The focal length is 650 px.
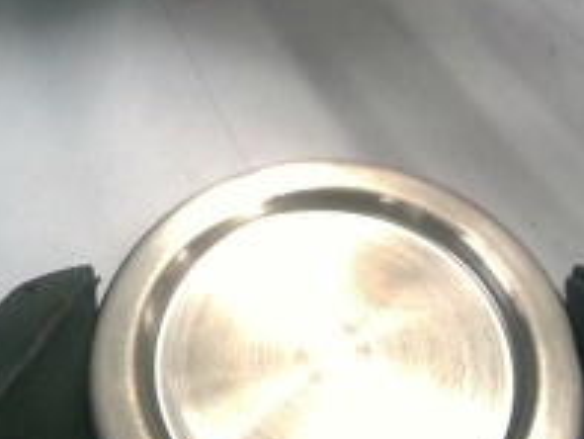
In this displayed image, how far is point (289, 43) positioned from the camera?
0.533 feet

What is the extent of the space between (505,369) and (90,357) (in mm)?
52

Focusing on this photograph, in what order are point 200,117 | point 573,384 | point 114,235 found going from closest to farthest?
point 573,384 → point 114,235 → point 200,117

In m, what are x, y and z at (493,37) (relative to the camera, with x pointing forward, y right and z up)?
(0.166, 0.050, 0.045)

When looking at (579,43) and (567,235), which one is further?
(579,43)

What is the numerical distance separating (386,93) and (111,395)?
102mm

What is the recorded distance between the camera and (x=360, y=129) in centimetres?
14.6

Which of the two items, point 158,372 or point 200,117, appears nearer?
point 158,372

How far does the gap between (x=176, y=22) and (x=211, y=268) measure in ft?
0.32

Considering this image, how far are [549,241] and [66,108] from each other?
0.11 metres

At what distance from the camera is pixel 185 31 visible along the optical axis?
164 millimetres

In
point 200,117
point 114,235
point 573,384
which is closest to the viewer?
point 573,384

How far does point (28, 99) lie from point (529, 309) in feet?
0.39

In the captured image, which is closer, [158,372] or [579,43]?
[158,372]

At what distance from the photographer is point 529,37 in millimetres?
167

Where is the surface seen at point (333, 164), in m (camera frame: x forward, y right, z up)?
(0.095, 0.006, 0.008)

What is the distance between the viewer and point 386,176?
0.09 meters

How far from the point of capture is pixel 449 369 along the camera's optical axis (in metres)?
0.08

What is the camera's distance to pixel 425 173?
0.14m

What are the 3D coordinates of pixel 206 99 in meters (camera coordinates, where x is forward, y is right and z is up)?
(0.150, -0.020, 0.027)

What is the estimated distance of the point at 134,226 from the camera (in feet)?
0.42

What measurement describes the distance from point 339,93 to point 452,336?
0.08 metres

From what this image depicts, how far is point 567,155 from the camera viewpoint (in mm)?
143
